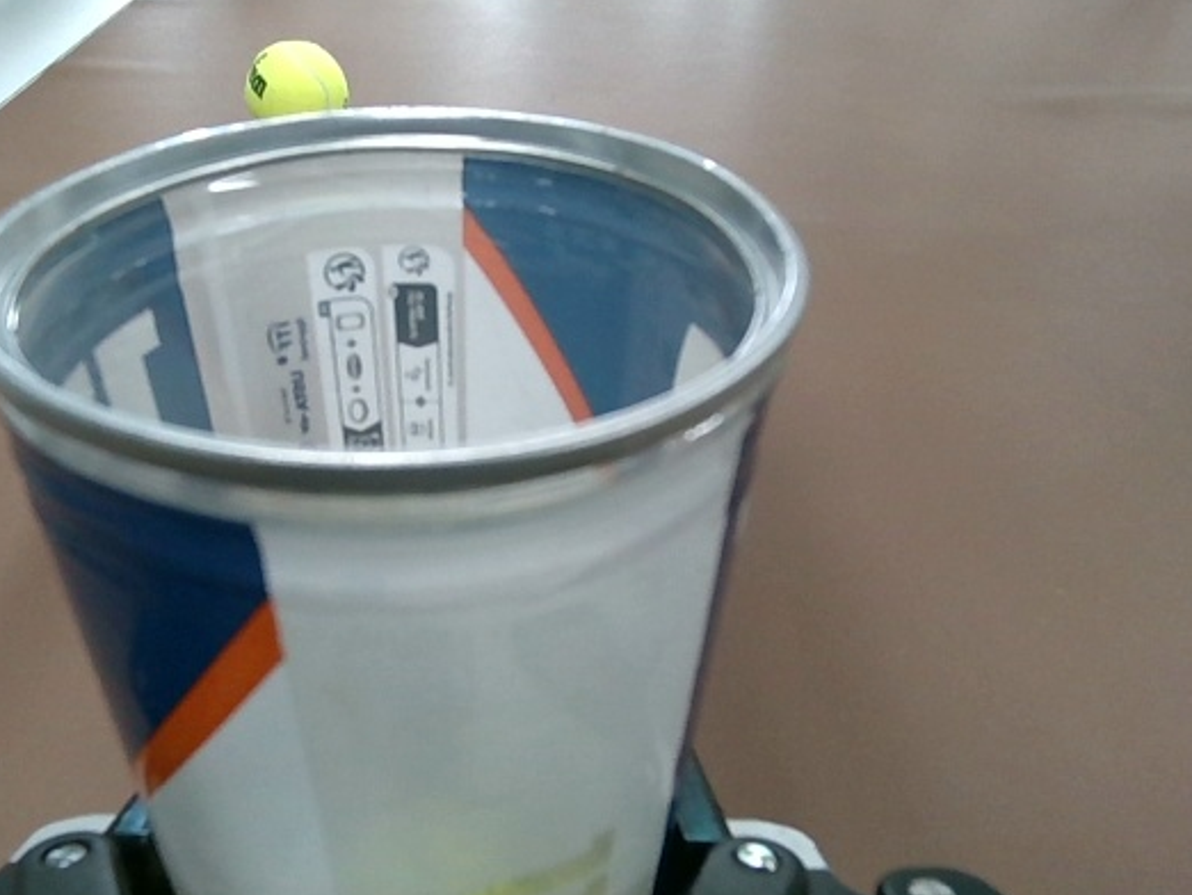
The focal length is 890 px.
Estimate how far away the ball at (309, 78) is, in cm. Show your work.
True size ~ 6.0 cm
Endpoints: (247, 78), (345, 78)
Size in the image = 345 - 247 = 98 px
Depth = focal length * true size / size in the image = 890 * 6.0 / 98 = 54.5 cm
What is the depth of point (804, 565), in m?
0.33
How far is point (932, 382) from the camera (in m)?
0.41
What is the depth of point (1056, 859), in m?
0.24
